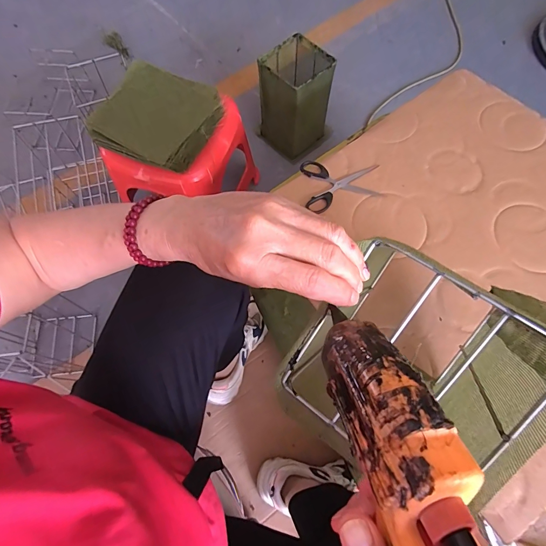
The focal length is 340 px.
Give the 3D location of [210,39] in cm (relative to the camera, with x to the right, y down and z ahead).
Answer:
(-23.6, -88.5, 128.5)

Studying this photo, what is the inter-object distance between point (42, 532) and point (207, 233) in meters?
0.207

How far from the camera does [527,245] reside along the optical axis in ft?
1.742

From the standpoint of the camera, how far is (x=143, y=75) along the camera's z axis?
2.253 feet

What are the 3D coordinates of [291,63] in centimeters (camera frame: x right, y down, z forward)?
(4.7, -54.9, 89.2)

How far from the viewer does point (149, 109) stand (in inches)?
26.76

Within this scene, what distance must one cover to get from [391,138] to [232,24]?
1001 millimetres

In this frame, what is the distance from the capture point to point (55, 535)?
8.19 inches

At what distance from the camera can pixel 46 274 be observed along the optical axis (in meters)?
0.323

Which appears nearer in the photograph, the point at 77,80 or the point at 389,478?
the point at 389,478

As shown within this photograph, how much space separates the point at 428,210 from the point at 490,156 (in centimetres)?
16.9

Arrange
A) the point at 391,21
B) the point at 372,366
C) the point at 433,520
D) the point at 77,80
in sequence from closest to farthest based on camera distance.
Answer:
the point at 433,520 → the point at 372,366 → the point at 77,80 → the point at 391,21

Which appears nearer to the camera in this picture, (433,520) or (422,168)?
(433,520)

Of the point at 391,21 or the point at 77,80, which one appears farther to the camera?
the point at 391,21

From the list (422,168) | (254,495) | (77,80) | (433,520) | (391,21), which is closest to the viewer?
(433,520)

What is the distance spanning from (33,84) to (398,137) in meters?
1.200

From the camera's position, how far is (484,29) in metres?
1.263

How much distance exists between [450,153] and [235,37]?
39.97 inches

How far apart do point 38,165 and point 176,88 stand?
0.429m

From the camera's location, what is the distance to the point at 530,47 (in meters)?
1.172

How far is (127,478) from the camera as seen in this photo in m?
0.272

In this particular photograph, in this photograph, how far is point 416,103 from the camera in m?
0.650

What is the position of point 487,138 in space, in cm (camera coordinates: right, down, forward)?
(38.8, -24.3, 61.5)
